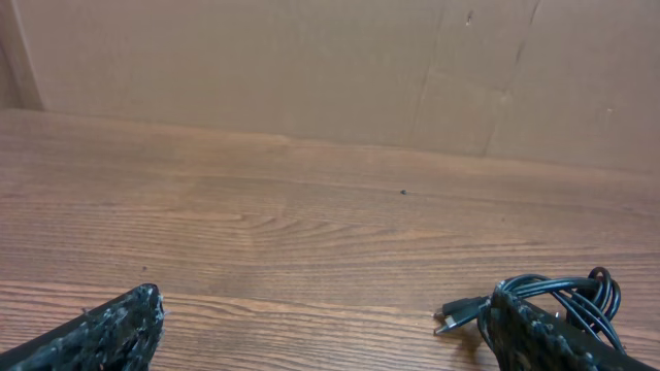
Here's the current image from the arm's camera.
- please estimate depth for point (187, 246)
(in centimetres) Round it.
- 34 cm
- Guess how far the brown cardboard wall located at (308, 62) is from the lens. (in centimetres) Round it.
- 56 cm
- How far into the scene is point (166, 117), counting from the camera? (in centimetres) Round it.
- 61 cm
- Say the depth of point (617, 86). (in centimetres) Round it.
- 57 cm
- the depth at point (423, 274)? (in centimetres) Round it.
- 34 cm
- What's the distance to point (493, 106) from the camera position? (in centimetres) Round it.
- 59 cm
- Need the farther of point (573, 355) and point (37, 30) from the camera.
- Point (37, 30)
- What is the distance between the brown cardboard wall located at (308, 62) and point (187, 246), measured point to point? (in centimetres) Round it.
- 36 cm
